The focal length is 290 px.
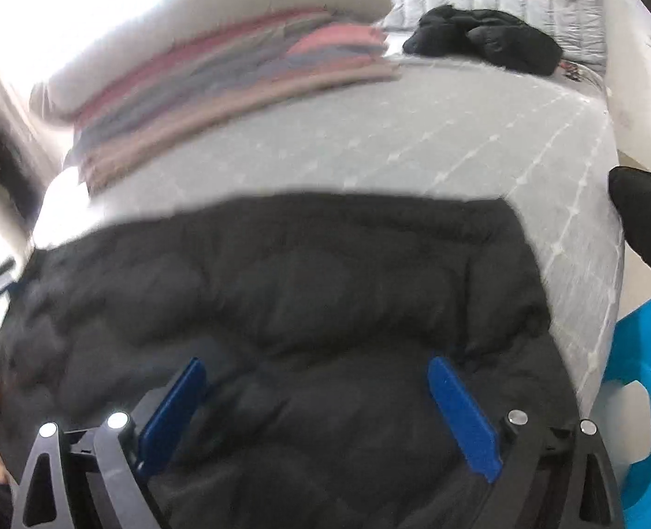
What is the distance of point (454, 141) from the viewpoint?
13.46 inches

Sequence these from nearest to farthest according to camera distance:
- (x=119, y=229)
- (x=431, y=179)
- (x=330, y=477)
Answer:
(x=330, y=477) → (x=119, y=229) → (x=431, y=179)

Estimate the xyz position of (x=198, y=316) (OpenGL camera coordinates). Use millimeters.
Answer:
(-74, -30, -153)

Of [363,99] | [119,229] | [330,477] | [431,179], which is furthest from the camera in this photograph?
[363,99]

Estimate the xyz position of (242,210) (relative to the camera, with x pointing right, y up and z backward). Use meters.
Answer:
(-0.060, 0.040, -0.200)

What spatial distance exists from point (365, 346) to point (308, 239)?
0.235 feet

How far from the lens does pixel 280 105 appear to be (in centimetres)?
59.2

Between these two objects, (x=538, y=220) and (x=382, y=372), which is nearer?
(x=382, y=372)

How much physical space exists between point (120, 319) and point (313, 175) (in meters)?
0.271

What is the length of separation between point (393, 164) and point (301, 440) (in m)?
0.309

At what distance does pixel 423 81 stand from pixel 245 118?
0.431 meters

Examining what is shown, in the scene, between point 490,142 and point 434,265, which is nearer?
point 434,265

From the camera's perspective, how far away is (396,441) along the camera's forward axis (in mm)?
106

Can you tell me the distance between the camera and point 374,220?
0.179 metres

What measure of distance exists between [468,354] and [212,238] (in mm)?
174

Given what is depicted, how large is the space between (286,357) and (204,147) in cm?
54.3

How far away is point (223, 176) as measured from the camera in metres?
0.410

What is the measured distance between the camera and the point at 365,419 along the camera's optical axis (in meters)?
0.115

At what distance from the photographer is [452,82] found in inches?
21.14

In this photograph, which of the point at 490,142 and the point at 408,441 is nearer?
the point at 408,441

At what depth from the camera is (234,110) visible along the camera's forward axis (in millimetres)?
609

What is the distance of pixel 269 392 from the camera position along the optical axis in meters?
0.126

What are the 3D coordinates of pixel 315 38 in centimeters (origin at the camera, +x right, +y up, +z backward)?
(-1.9, 55.2, -53.7)
